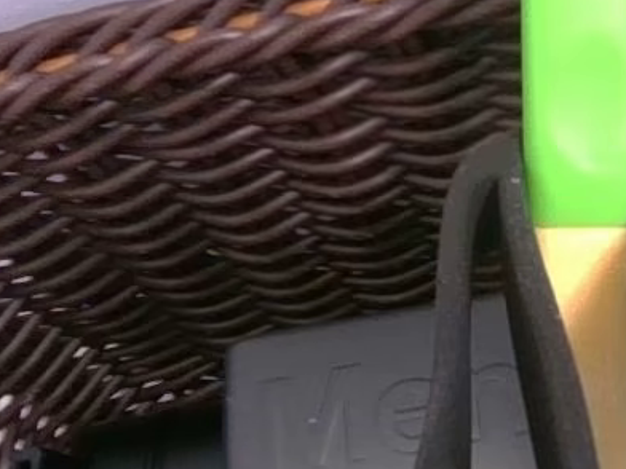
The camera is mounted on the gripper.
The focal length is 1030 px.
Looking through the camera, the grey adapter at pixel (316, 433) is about 160 mm away.
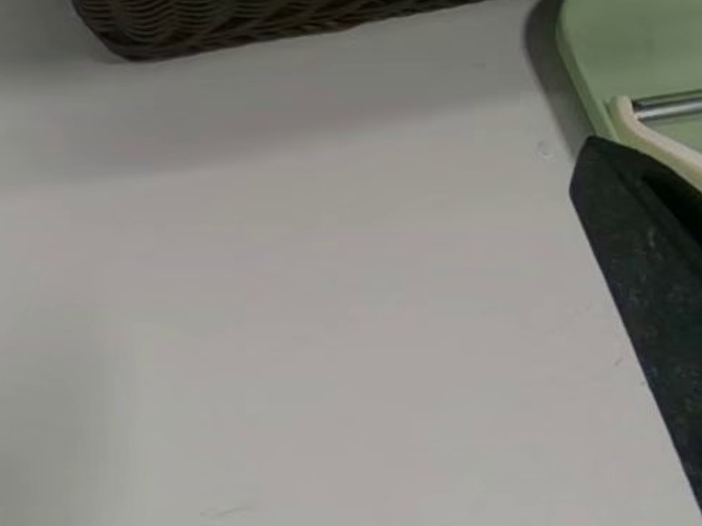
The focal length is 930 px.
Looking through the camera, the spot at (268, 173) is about 329 mm away.
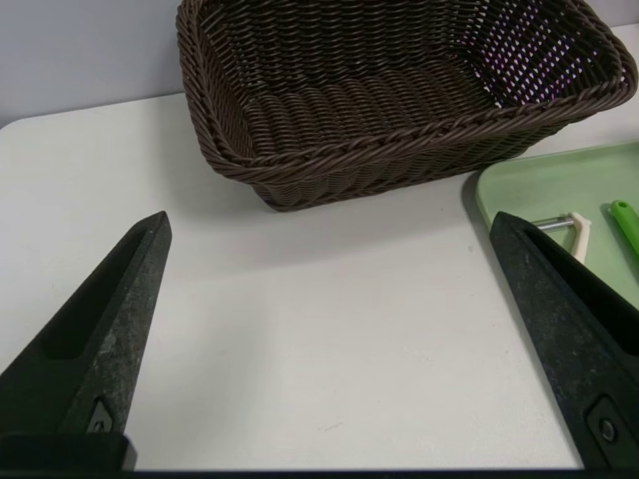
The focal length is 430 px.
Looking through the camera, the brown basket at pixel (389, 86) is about 421 mm away.
